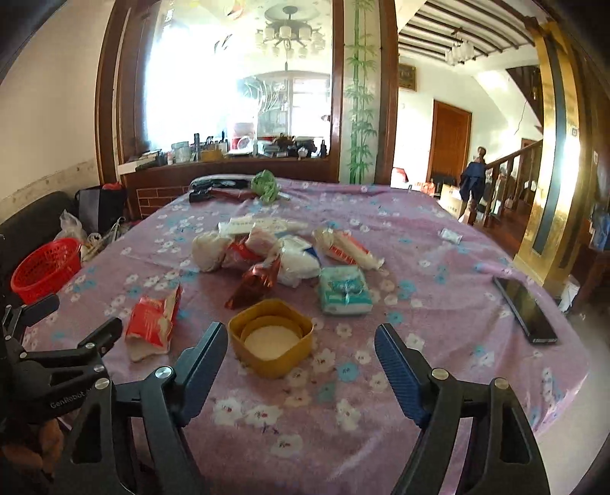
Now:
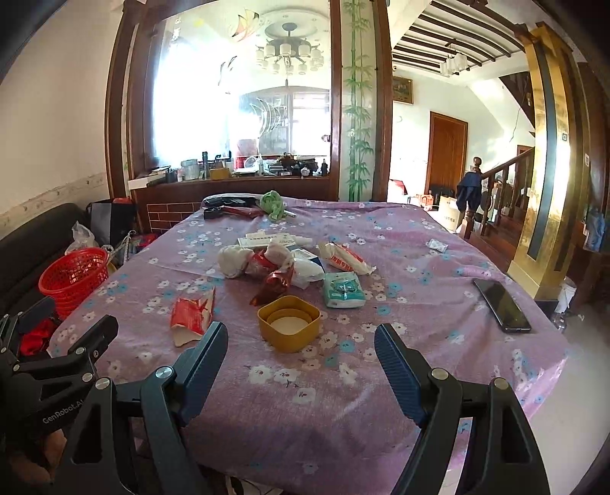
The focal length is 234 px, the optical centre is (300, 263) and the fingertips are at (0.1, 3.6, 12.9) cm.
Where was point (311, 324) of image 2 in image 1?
[300, 342]
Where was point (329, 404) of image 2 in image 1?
[321, 459]
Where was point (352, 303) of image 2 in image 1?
[355, 309]
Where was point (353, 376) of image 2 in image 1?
[355, 418]
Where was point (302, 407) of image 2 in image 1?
[283, 461]
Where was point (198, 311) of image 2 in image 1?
[159, 316]
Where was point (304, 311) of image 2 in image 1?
[292, 319]
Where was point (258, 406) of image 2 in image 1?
[224, 456]
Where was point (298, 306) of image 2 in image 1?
[283, 313]
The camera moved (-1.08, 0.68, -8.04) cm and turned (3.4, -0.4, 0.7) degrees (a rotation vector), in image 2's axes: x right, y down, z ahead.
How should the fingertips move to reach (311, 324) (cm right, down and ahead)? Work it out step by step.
Match in image 1: (300, 342)
Lens distortion: small
Without the rotation = (300, 342) rotated by (-3.4, 0.4, -0.7) degrees = (303, 358)
Shift in y = 358 - 324 = 34 px
Pixels from centre = 358 - 263 = 95 px
Depth = (focal length * move down - pixels from centre * move ahead) / shift = (234 * 0.68 - 95 * (-8.04)) / 34 = (159.12 - (-763.8)) / 34 = 922.92 / 34 = 27.1 cm
Right of the camera ~ 1.3 cm
Down from the camera ~ 7.3 cm
Offset = (right, down, depth) - fingertips = (1.3, 7.3, 27.1) - (0.1, 3.6, 12.9) = (1.2, 3.7, 14.2) cm
Would closing now pinch that exact spot? no
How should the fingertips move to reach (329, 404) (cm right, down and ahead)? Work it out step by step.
Match in image 1: (321, 459)
Lens distortion: too large to triangulate
Estimated depth ~ 18.8 cm
Right of the camera ~ 2.7 cm
Down from the camera ~ 13.2 cm
Offset = (right, down, depth) - fingertips = (2.7, 13.2, 18.8) - (0.1, 3.6, 12.9) = (2.6, 9.6, 5.9) cm
Would closing now pinch that exact spot? no
